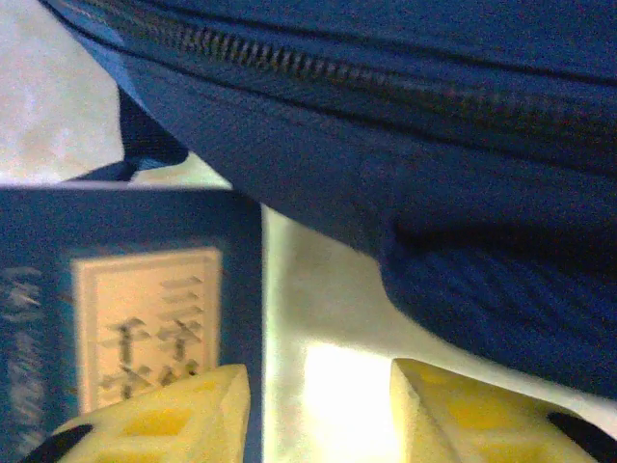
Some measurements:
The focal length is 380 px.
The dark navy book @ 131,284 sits 5cm from the gripper's fingertips.
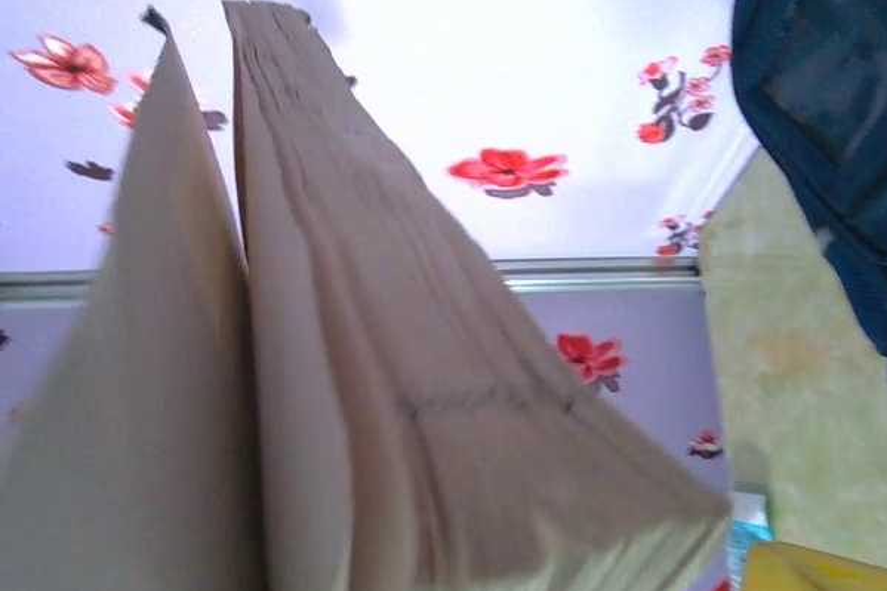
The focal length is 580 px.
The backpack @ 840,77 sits 33cm from the gripper's fingertips.
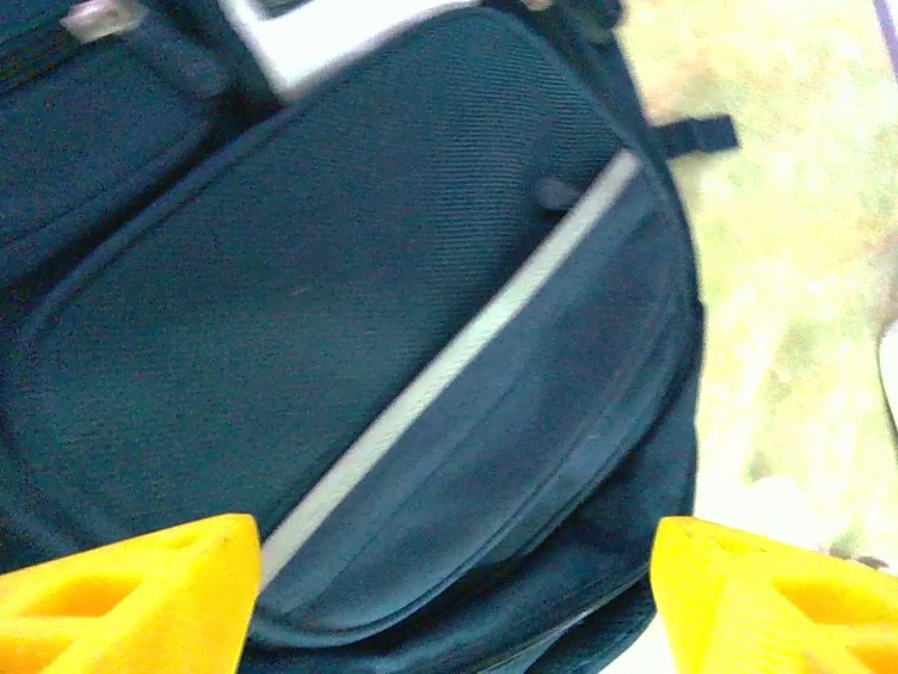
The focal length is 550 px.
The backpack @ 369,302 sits 12cm from the gripper's fingertips.
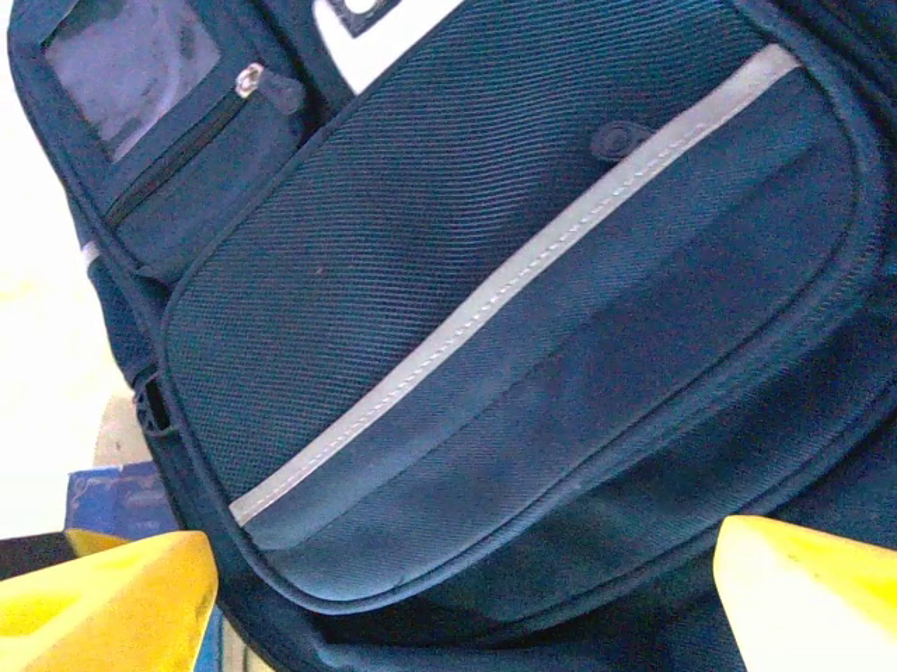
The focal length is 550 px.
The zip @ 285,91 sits 21cm from the gripper's fingertips.
